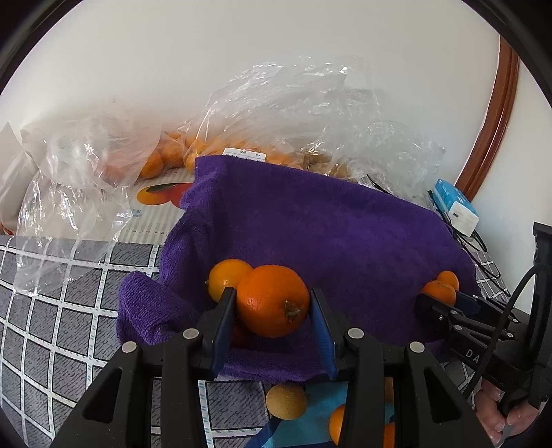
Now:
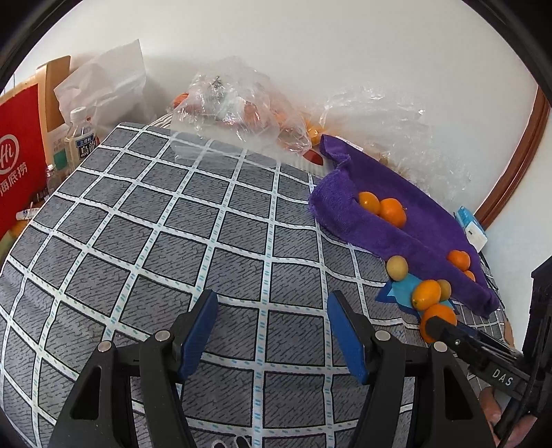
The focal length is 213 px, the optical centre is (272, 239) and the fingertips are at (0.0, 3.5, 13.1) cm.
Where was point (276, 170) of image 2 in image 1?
[105, 263]
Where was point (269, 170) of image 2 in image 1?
[97, 267]
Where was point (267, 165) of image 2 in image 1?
[97, 258]
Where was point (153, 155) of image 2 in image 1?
[12, 282]
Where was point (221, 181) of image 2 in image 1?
[52, 307]
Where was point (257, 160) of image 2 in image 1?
[86, 255]
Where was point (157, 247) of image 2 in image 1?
out of view
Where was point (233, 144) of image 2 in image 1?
[68, 238]
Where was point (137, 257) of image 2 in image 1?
out of view
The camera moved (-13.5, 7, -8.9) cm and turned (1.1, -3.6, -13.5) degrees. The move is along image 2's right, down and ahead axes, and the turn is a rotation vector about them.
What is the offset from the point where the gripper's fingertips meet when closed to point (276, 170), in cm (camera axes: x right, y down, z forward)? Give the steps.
Match in image 1: (105, 263)
Lens distortion: too large to triangulate
Depth: about 23.3 cm
Right of the camera: about 0.4 cm
Down from the camera: about -7.9 cm
Offset = (right, down, depth) - fingertips = (0.4, -7.9, 23.3) - (0.0, 3.5, 13.1) = (0.4, -11.4, 10.2) cm
Would the fingertips close on that exact spot? no
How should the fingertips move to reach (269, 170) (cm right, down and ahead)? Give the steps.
Match in image 1: (97, 267)
Lens distortion: too large to triangulate
Depth: about 22.9 cm
Right of the camera: about -0.4 cm
Down from the camera: about -7.7 cm
Offset = (right, down, depth) - fingertips = (-0.4, -7.7, 22.9) - (0.0, 3.5, 13.1) = (-0.4, -11.2, 9.8) cm
Would the fingertips close on that exact spot? no
